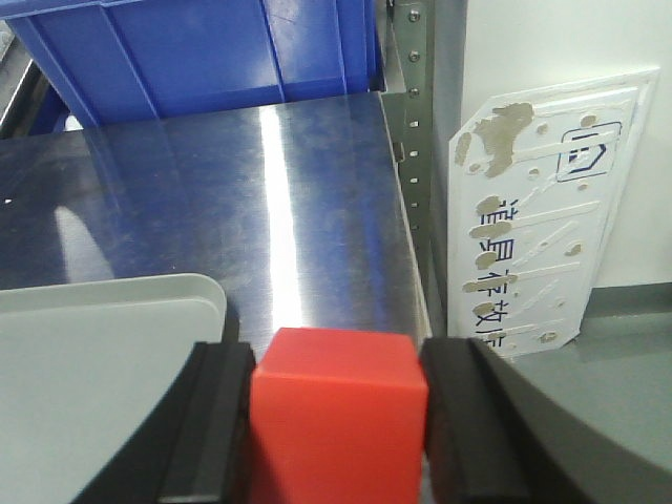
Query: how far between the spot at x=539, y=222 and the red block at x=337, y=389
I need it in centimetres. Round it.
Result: About 90 centimetres apart.
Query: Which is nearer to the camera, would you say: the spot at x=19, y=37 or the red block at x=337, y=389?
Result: The red block at x=337, y=389, it seems.
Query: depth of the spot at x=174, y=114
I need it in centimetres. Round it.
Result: 56 centimetres.
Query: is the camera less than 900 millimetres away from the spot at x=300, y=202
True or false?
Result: True.
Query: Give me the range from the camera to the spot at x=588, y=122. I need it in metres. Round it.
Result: Estimated at 0.80 metres.
